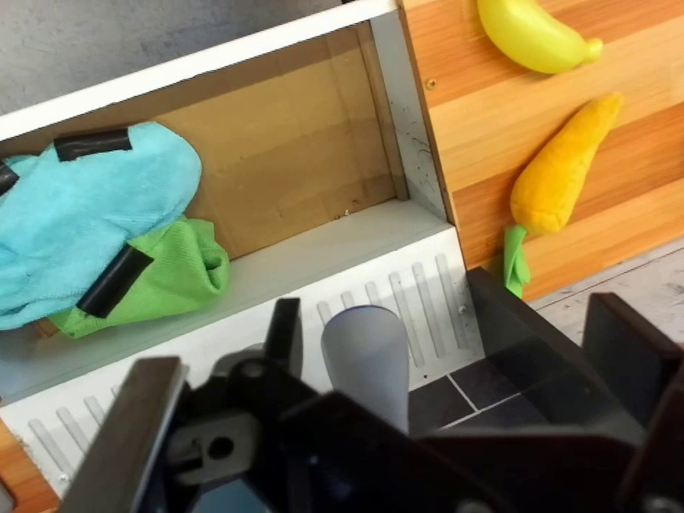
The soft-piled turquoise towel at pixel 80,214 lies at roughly 35.8 cm from the camera.
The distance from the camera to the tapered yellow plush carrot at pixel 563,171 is 34.4 cm.
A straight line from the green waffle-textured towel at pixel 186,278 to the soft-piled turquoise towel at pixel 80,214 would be 8.5 cm long.
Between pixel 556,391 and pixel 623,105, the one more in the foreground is pixel 556,391.
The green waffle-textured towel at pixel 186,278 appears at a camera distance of 34.9 cm.
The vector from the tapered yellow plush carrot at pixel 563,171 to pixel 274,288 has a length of 21.4 cm.
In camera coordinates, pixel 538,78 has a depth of 34.8 cm.
